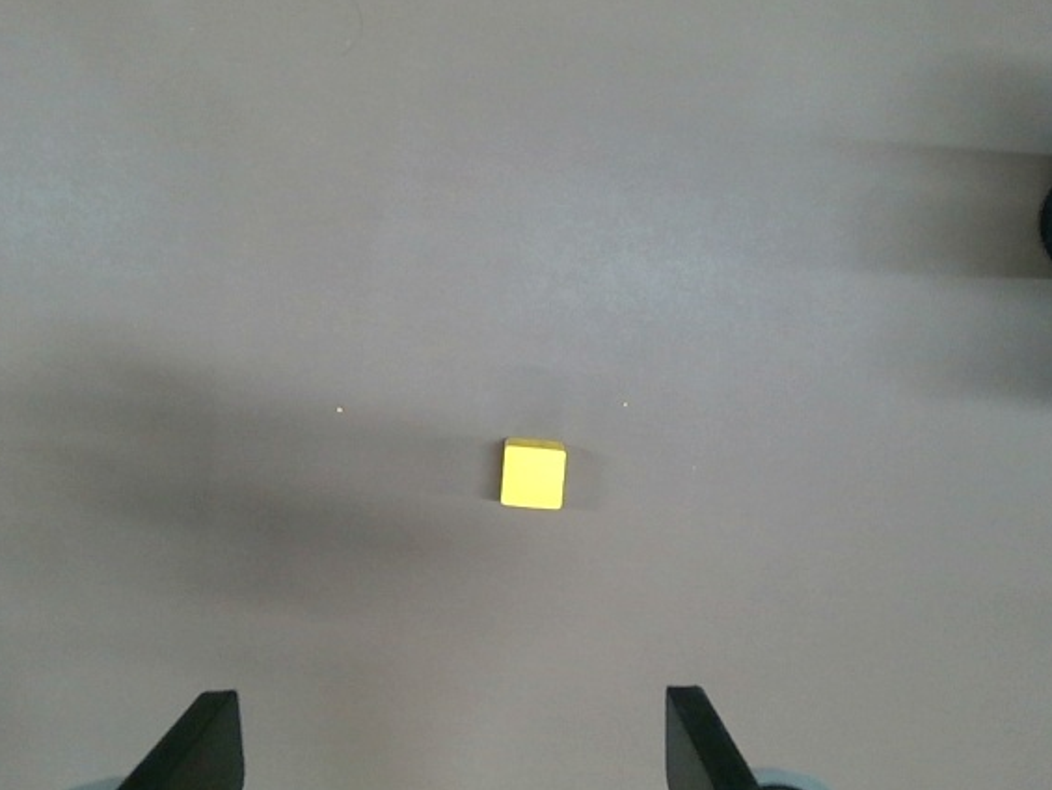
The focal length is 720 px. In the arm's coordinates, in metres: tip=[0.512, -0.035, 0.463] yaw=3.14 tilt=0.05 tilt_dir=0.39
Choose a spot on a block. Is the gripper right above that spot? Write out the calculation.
Block: at (533, 474)
Spot straight below the gripper: (508, 435)
Gap right in the picture ≈ 0.021 m
Gap up in the picture ≈ -0.026 m
Picture right, in the arm's axes = (cos(yaw), sin(yaw)) = (cos(3.14), sin(3.14)) = (-1.000, 0.002)
Picture up, in the arm's axes = (-sin(yaw), cos(yaw)) = (-0.002, -1.000)
Move = gap right · picture right + gap up · picture up = 0.021 · (-1.000, 0.002) + (-0.026) · (-0.002, -1.000) = (-0.021, 0.026) m
Target = tip + move = (0.512, -0.035) + (-0.021, 0.026) = (0.491, -0.009) m
Length of the move = √((-0.021)² + 0.026²) = 0.033 m
Lined up (within 0.02 m)? 0.033 ≥ 0.02, so no
